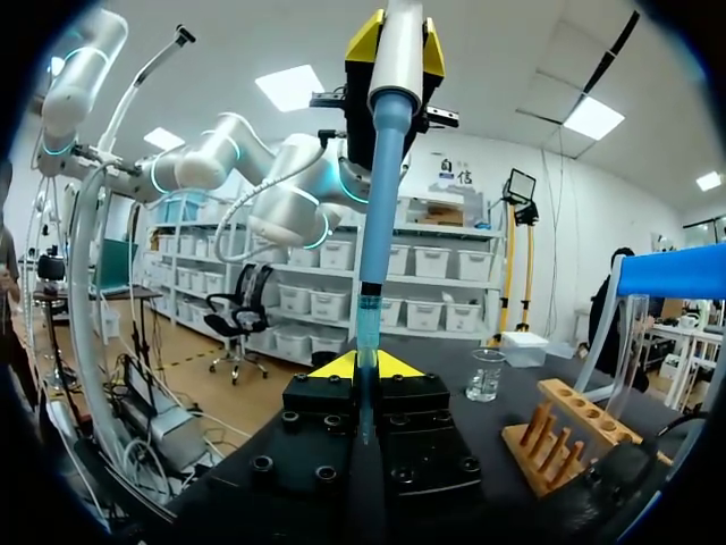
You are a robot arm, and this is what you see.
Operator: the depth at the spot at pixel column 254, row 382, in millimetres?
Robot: 1612 mm
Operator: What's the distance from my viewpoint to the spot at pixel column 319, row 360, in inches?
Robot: 69.8 in
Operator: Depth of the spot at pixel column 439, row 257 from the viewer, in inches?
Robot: 71.1 in
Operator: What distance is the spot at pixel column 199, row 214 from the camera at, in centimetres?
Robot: 245.7 cm
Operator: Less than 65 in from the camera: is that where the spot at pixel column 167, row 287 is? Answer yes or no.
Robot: No
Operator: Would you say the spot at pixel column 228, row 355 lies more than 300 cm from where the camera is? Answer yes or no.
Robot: No
